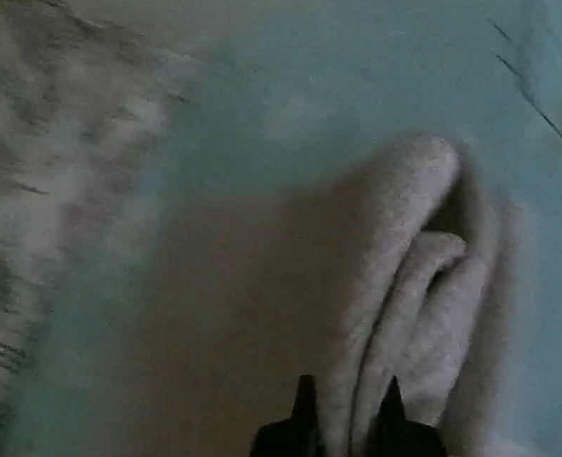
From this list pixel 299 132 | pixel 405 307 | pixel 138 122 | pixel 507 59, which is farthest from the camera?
pixel 138 122

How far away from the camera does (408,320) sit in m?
0.114

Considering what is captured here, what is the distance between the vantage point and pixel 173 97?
58.7 centimetres

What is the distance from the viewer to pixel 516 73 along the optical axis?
206mm

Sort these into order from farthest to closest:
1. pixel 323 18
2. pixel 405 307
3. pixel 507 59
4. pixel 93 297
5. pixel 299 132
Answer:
pixel 93 297, pixel 323 18, pixel 299 132, pixel 507 59, pixel 405 307

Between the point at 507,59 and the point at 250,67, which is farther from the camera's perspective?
the point at 250,67

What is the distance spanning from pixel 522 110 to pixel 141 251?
1.165 ft

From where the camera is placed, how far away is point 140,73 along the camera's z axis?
0.621 m

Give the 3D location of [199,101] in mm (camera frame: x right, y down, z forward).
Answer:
(-100, -153, 508)

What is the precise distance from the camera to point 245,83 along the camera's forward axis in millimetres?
433

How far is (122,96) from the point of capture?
597mm

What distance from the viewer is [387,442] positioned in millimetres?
82

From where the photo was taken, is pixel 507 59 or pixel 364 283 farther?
pixel 507 59

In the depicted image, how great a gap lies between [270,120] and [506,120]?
0.675 feet

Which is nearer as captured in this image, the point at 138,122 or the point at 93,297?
the point at 93,297

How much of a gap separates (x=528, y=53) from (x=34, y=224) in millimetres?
599

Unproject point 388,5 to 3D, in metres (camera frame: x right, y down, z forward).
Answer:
(0.081, -0.184, 0.316)

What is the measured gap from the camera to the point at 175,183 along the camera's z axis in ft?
1.447

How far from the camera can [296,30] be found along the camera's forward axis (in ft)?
1.347

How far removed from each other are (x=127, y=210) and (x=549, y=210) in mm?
471

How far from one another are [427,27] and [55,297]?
0.552 metres

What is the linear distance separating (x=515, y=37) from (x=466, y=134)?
7.8 centimetres

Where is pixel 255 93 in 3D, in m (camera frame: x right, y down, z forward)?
(-0.027, -0.130, 0.407)
